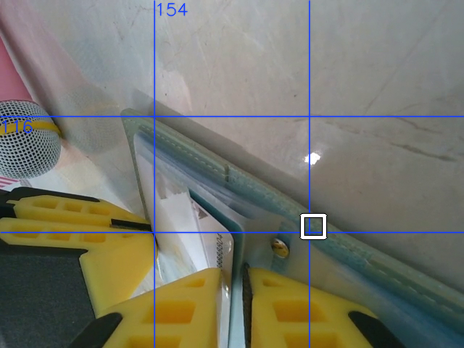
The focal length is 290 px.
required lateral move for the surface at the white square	Right
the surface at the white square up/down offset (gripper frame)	3 cm up
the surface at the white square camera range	7 cm
